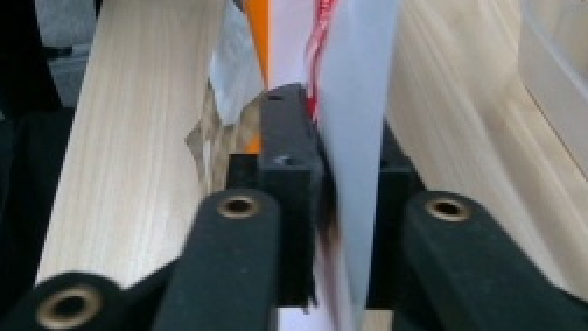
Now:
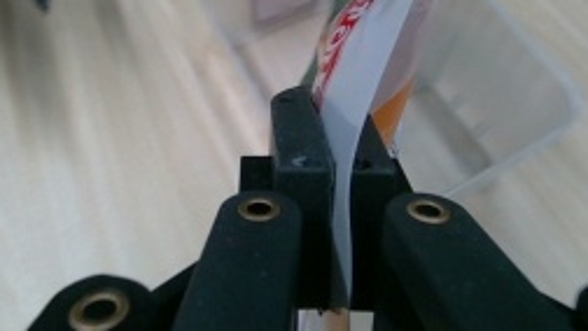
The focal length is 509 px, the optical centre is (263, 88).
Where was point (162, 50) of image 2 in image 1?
[434, 86]
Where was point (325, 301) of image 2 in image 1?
on the gripper
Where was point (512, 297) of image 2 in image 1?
on the gripper
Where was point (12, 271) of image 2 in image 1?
out of view
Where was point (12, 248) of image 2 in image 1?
hidden
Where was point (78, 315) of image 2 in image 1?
on the gripper
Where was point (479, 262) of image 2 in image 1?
on the gripper
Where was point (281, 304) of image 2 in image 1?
on the gripper
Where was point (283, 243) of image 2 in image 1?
on the gripper
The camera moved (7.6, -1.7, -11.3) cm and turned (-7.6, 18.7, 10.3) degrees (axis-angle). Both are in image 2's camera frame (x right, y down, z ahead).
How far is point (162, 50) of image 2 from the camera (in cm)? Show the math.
Same point in image 1: (434, 86)
Lens distortion: small
With the camera's turn undone = (434, 86) rotated by (7.6, -18.7, -10.3) degrees = (255, 5)
Parallax in x = 255 - 162 = 93 px
Pixels from centre = 255 - 263 = -8 px
Depth = (focal length × move right - pixels from centre × move ahead) / parallax = (509 × 7.6 - (-8) × (-11.3)) / 93 = (3868.4 - 90.4) / 93 = 3778 / 93 = 40.6 cm
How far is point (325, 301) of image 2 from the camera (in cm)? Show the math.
Same point in image 1: it moves with the camera, so can't triangulate
Estimated depth ≈ 8.0 cm
